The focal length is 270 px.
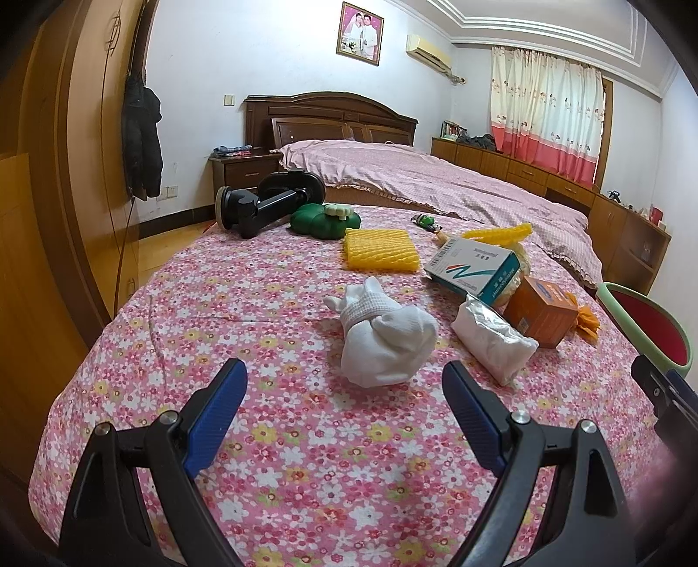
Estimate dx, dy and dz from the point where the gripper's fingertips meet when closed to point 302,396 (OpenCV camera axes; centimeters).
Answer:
(-2.5, 2.7, 1.5)

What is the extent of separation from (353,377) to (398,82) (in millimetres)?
3303

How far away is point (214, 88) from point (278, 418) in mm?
2172

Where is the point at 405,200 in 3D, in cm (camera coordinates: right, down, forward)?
(25.1, -37.0, 107.2)

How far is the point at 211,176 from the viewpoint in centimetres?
173.9

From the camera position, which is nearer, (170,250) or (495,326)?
(495,326)

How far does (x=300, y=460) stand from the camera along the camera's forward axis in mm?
112

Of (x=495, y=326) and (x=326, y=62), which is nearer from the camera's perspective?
(x=495, y=326)

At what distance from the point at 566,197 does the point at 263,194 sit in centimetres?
321.9

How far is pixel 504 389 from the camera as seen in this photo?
0.494 feet

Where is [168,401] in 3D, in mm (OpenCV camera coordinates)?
(-106, 67, 124)

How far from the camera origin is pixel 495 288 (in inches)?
7.28

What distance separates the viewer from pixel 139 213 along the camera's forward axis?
1478mm

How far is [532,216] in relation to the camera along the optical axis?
85.4 centimetres

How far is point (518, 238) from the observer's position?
229mm

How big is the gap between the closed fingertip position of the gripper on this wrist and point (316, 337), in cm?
6.0

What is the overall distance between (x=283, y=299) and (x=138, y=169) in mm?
1415

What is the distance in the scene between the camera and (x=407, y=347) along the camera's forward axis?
0.463 feet

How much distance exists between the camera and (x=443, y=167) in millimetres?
1967

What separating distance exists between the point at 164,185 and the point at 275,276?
192.3 centimetres

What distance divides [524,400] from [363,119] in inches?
109.90

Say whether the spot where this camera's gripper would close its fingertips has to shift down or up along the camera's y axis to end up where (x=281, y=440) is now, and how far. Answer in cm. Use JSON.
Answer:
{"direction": "down", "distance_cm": 4.4}

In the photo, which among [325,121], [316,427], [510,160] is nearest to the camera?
[316,427]

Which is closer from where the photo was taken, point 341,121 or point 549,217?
point 549,217

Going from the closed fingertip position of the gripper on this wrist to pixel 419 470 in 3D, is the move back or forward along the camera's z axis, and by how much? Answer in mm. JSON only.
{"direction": "back", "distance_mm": 22}

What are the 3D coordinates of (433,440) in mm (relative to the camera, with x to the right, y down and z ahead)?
(48, 82, 123)

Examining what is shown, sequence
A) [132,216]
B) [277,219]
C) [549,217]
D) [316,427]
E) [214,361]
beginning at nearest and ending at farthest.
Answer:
[316,427]
[214,361]
[277,219]
[549,217]
[132,216]
